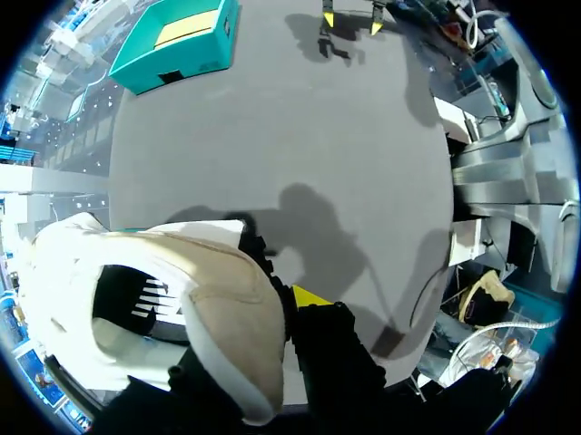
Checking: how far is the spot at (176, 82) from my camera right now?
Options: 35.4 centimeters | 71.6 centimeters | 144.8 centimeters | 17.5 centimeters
35.4 centimeters
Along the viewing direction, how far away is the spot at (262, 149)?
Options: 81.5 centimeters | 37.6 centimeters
37.6 centimeters
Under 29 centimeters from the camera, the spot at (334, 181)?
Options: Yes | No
No
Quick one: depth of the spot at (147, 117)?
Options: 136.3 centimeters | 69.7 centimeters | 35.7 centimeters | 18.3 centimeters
35.7 centimeters
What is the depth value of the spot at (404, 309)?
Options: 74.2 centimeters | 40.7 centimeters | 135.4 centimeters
40.7 centimeters
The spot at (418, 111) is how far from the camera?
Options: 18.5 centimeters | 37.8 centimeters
37.8 centimeters
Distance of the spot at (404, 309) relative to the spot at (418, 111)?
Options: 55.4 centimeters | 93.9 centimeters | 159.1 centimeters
55.4 centimeters
